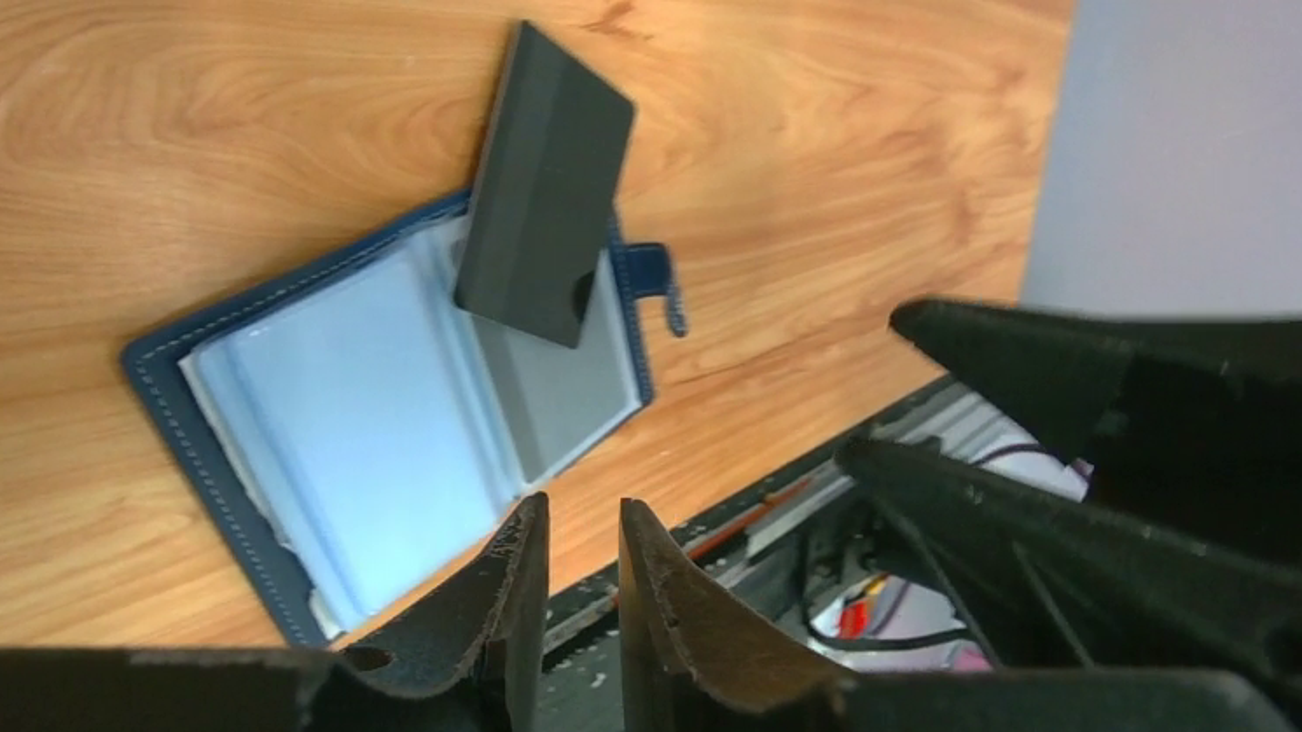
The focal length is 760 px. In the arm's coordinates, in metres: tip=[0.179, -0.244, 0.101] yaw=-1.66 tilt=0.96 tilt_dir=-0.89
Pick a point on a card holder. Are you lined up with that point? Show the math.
Card holder: pixel (450, 411)
Where the gripper would land if it went straight down: (367, 429)
Gap right in the image ≈ 0.027 m
Gap up in the image ≈ 0.000 m
Image right, in the arm's axes = (cos(yaw), sin(yaw)) = (cos(-1.66), sin(-1.66)) = (-0.089, -0.996)
Image up, in the arm's axes = (-sin(yaw), cos(yaw)) = (0.996, -0.089)
Move = gap right × image right + gap up × image up = 0.027 × (-0.089, -0.996) + 0.000 × (0.996, -0.089) = (-0.002, -0.027) m
Goal = tip + move = (0.179, -0.244) + (-0.002, -0.027) = (0.177, -0.271) m
Length of the move = √((-0.002)² + (-0.027)²) = 0.027 m
Lined up (within 0.02 m)? 0.027 ≥ 0.02, so no
